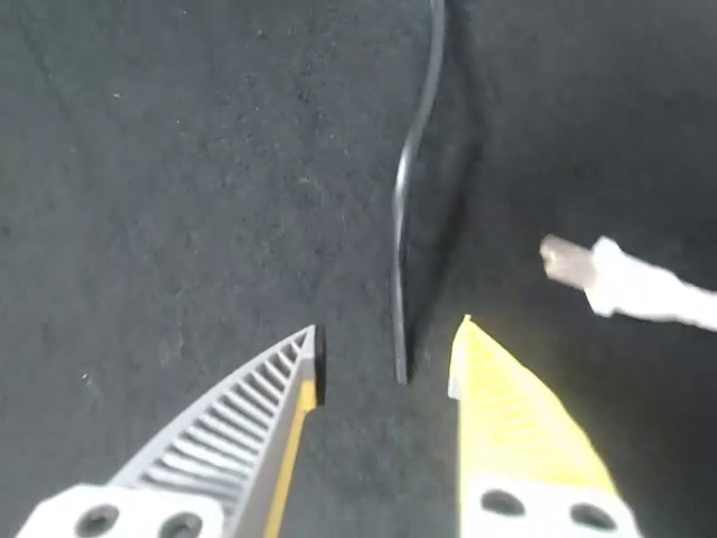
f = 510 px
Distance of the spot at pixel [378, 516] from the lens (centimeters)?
16.9 cm from the camera.
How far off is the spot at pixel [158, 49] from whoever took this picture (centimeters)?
Roughly 20.6 cm.
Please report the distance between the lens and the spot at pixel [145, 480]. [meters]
Its depth is about 0.080 m.
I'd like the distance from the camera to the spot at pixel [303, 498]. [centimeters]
That's 17.7 cm.
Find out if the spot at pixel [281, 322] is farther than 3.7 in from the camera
Yep
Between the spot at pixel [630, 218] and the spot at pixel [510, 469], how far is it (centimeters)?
Estimated: 10.0 cm.
